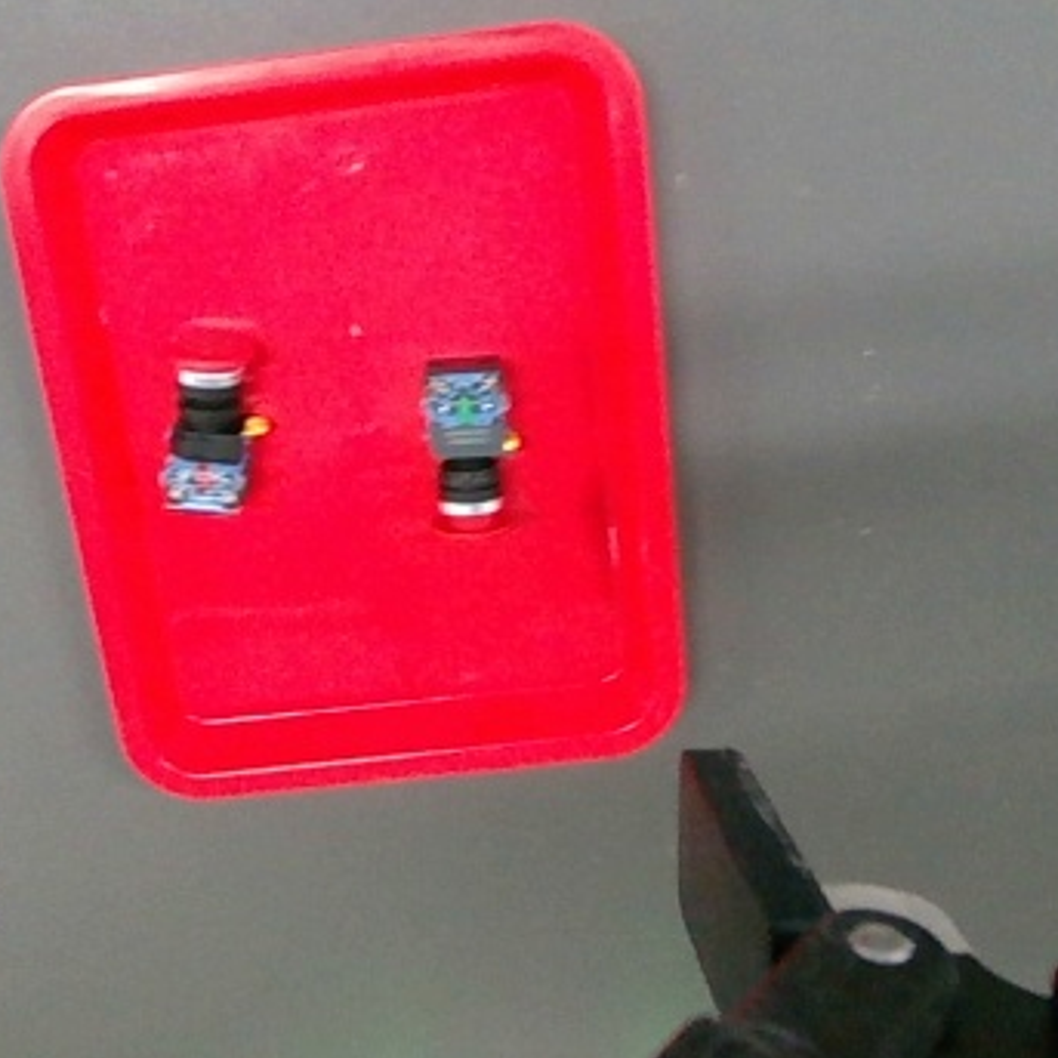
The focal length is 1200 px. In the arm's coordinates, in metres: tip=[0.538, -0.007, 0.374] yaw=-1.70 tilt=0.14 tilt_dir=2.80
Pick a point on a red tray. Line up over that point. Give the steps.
Red tray: pixel (384, 211)
Going straight down, the gripper lands at: (412, 327)
Gap right in the image ≈ -0.011 m
Gap up in the image ≈ 0.053 m
Image right, in the arm's axes = (cos(yaw), sin(yaw)) = (cos(-1.70), sin(-1.70)) = (-0.129, -0.992)
Image up, in the arm's axes = (-sin(yaw), cos(yaw)) = (0.992, -0.129)
Move = gap right * image right + gap up * image up = -0.011 * (-0.129, -0.992) + 0.053 * (0.992, -0.129) = (0.054, 0.004) m
New position = tip + move = (0.538, -0.007) + (0.054, 0.004) = (0.592, -0.003) m
Distance to move = sqrt(0.054^2 + 0.004^2) = 0.054 m
Lined up already (within 0.02 m)? 0.054 >= 0.02, so no
